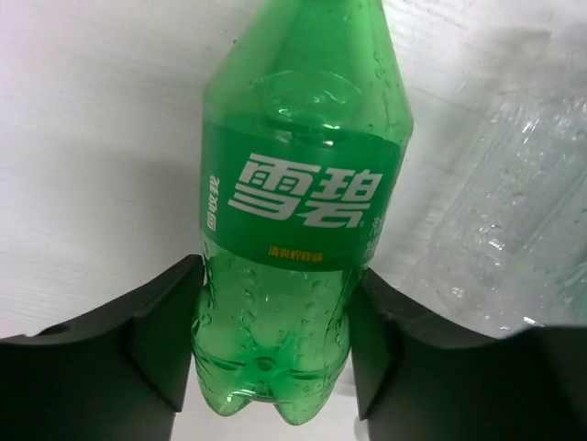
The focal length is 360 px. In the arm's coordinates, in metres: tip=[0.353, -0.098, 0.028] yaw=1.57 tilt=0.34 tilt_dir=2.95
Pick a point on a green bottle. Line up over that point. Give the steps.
Green bottle: at (293, 211)
Spot straight below the gripper: (273, 264)
Gap right in the image ≈ 0.005 m
Gap up in the image ≈ 0.046 m
Image right, in the arm's axes = (cos(yaw), sin(yaw)) = (cos(1.57), sin(1.57)) = (0.001, 1.000)
Image up, in the arm's axes = (-sin(yaw), cos(yaw)) = (-1.000, 0.001)
Move = gap right × image right + gap up × image up = 0.005 × (0.001, 1.000) + 0.046 × (-1.000, 0.001) = (-0.046, 0.005) m
Goal = tip + move = (0.353, -0.098) + (-0.046, 0.005) = (0.307, -0.093) m
Length of the move = √((-0.046)² + 0.005²) = 0.046 m
Lined up to begin with (within 0.02 m)? 0.046 ≥ 0.02, so no
